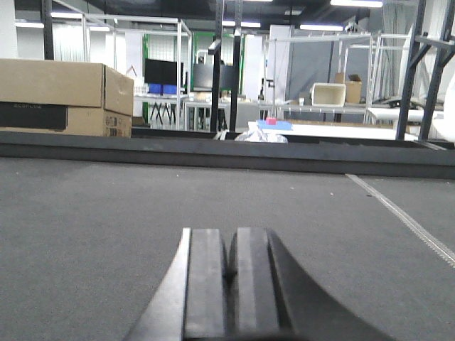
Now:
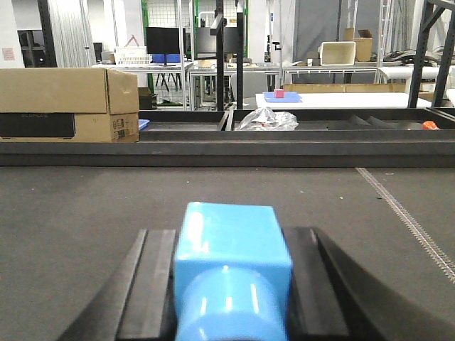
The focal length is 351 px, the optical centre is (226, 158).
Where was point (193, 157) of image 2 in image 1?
[184, 155]
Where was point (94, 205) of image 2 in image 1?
[80, 188]
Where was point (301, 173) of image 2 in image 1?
[292, 175]
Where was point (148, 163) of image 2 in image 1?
[138, 159]
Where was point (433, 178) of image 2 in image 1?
[422, 185]
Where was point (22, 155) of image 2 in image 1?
[10, 145]
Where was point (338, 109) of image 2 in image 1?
[328, 136]
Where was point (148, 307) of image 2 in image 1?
out of view
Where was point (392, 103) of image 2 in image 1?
[381, 136]
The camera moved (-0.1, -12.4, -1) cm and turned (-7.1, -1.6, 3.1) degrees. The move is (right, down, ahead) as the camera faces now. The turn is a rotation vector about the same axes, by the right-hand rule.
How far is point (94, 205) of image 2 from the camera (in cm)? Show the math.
Same point in image 1: (80, 188)
Lens distortion: small
Corrected for the turn = (80, 188) rotated by (7.1, 1.6, -3.1) degrees = (93, 152)
Disparity in y = 152 - 205 = -53 px
Pixels from centre = 152 - 158 = -6 px
Depth = (focal length * move down - pixels from centre * move ahead) / disparity = (351 * (-12.4) - (-6) * (-1)) / (-53) = (-4352.4 - 6) / (-53) = -4358.4 / (-53) = 82.2 cm
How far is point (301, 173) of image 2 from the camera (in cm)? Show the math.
Same point in image 1: (292, 175)
Lens distortion: small
Corrected for the turn = (292, 175) rotated by (7.1, 1.6, -3.1) degrees = (302, 128)
Disparity in y = 128 - 173 = -45 px
Pixels from centre = 128 - 158 = -30 px
Depth = (focal length * move down - pixels from centre * move ahead) / disparity = (351 * (-12.4) - (-30) * (-1)) / (-45) = (-4352.4 - 30) / (-45) = -4382.4 / (-45) = 97.4 cm
